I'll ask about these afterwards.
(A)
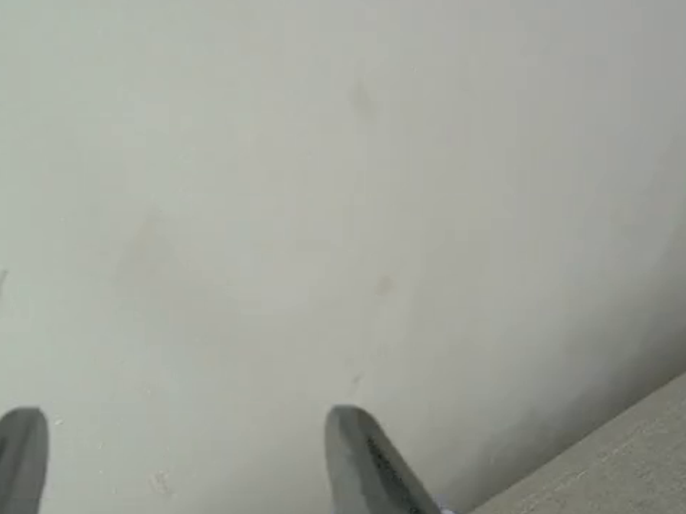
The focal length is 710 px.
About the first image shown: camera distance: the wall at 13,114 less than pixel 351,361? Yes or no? Yes
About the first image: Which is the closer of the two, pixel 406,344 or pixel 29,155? pixel 29,155
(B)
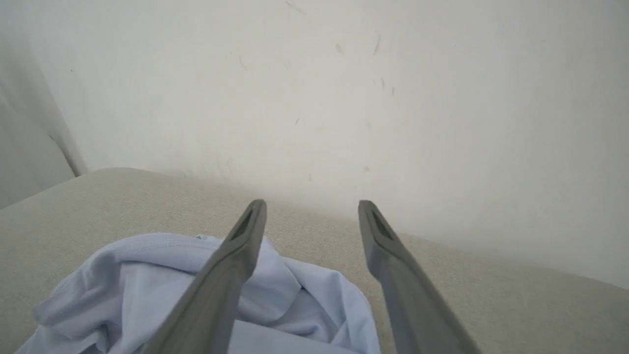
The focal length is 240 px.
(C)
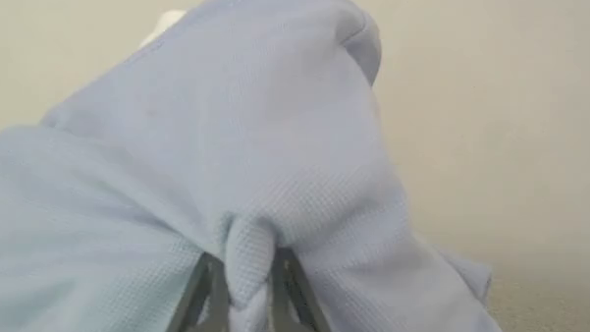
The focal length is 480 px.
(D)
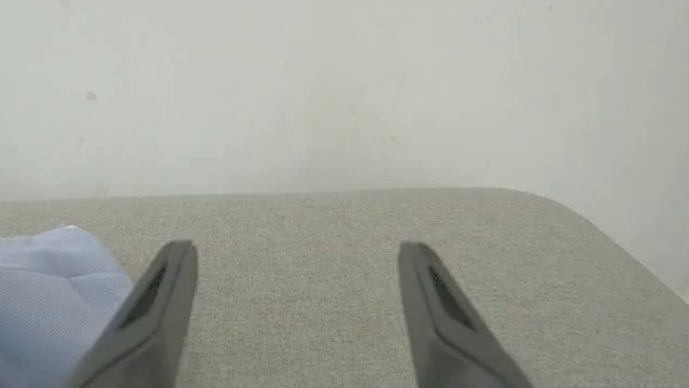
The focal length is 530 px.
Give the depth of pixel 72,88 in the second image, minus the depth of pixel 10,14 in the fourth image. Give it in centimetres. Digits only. 28.0
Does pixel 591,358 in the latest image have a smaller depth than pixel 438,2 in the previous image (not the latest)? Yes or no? Yes
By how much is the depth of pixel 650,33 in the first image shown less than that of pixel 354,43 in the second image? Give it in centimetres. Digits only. 7.0
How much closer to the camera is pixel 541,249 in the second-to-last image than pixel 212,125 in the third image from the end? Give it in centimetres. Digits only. 8.5
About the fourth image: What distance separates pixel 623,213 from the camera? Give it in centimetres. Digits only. 70.8
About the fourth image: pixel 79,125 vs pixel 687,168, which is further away pixel 687,168
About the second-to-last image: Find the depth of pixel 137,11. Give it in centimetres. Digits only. 40.2
